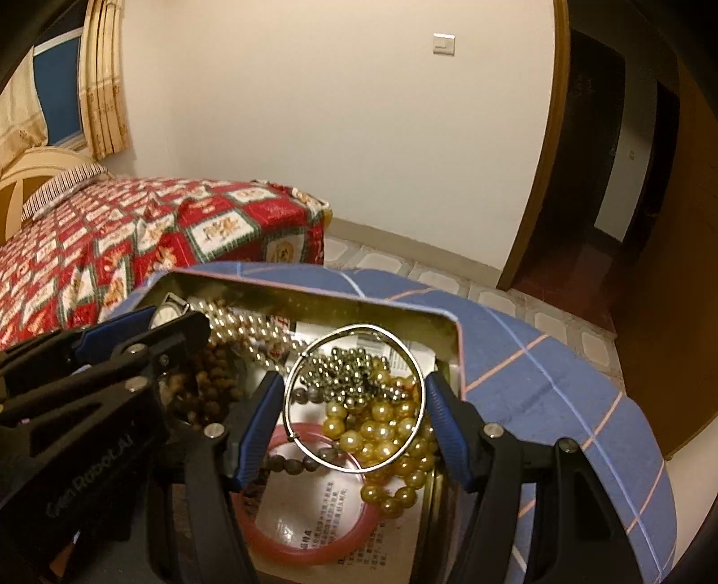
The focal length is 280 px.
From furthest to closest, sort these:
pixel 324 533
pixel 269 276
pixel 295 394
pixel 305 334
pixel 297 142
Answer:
pixel 297 142
pixel 269 276
pixel 305 334
pixel 295 394
pixel 324 533

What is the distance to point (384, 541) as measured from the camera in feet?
0.31

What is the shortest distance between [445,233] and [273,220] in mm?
1028

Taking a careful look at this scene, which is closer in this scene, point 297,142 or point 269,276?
point 269,276

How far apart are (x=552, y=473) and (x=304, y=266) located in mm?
245

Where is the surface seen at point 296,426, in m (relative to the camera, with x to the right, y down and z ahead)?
(-0.029, 0.064, 0.136)

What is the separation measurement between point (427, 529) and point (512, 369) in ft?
0.40

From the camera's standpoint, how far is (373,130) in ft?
3.36

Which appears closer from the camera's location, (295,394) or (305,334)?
(295,394)

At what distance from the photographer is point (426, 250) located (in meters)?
1.30

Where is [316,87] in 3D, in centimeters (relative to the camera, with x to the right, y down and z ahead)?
(-16.1, -102.2, 97.6)

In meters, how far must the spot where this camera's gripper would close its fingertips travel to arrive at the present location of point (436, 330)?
0.06

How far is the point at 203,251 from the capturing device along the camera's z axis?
0.941ft

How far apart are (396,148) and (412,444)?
1202 mm

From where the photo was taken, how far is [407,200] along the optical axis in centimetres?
117.9

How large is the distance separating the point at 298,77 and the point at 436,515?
4.964 feet

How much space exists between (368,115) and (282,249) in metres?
0.97

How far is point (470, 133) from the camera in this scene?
0.86 m

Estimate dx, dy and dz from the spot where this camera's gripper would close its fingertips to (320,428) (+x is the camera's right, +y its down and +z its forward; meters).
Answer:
(-0.017, 0.029, 0.007)

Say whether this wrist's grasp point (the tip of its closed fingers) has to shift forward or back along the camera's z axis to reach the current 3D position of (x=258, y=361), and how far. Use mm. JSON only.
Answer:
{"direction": "forward", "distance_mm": 28}

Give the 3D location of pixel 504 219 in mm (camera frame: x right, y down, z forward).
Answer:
(666, -376, 1018)

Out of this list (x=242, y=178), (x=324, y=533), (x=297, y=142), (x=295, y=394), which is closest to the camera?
(x=324, y=533)

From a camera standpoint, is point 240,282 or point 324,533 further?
point 240,282

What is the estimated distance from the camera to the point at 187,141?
4.930 feet

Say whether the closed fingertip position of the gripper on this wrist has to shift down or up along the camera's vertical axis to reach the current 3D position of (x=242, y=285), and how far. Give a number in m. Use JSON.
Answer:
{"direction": "up", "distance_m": 0.049}

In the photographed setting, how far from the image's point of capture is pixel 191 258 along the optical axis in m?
0.28

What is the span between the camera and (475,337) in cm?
18.9
